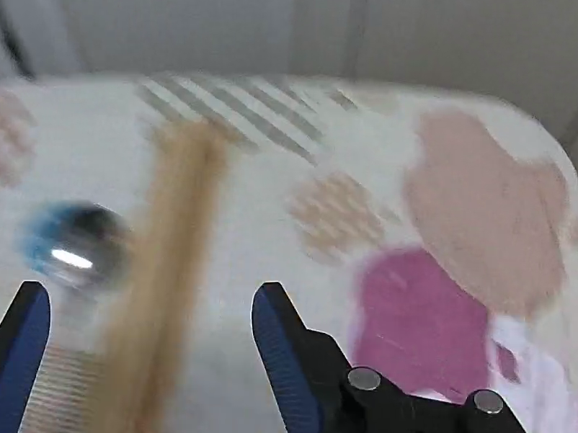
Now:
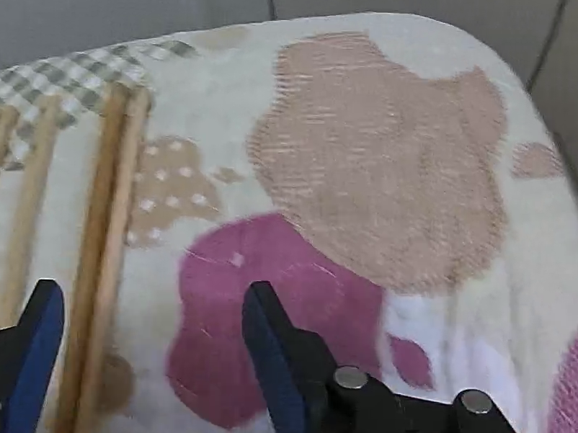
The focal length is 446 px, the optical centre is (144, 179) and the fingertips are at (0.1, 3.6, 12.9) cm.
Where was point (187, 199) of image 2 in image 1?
[356, 227]
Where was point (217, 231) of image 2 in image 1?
[382, 256]
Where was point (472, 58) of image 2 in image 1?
[549, 153]
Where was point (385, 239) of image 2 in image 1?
[492, 274]
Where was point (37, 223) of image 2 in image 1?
[219, 231]
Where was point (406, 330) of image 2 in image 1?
[503, 340]
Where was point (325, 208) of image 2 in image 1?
[455, 248]
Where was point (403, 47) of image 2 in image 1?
[504, 134]
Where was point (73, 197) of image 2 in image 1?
[257, 212]
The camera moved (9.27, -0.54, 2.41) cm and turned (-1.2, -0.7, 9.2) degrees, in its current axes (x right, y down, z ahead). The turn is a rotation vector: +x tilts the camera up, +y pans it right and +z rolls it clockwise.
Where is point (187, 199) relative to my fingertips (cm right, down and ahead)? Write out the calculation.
In image 1: (356, 227)
Lens distortion: too large to triangulate
Depth ≈ 17.3 cm
Right of the camera = (x − centre x) × depth / focal length = (187 − 144) × 17.3 / 446 = 1.7 cm
Down from the camera = (y − centre y) × depth / focal length = (199 − 179) × 17.3 / 446 = 0.8 cm
From the fingertips = (right, down, depth) − fingertips = (1.7, 0.8, 17.3) − (0.1, 3.6, 12.9) = (1.6, -2.8, 4.4) cm
Between the fingers? no
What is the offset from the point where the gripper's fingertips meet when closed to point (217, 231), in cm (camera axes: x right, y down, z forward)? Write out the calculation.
In image 1: (382, 256)
Lens distortion: too large to triangulate
Depth ≈ 16.2 cm
Right of the camera = (x − centre x) × depth / focal length = (217 − 144) × 16.2 / 446 = 2.7 cm
Down from the camera = (y − centre y) × depth / focal length = (231 − 179) × 16.2 / 446 = 1.9 cm
From the fingertips = (right, down, depth) − fingertips = (2.7, 1.9, 16.2) − (0.1, 3.6, 12.9) = (2.6, -1.7, 3.3) cm
Between the fingers? no
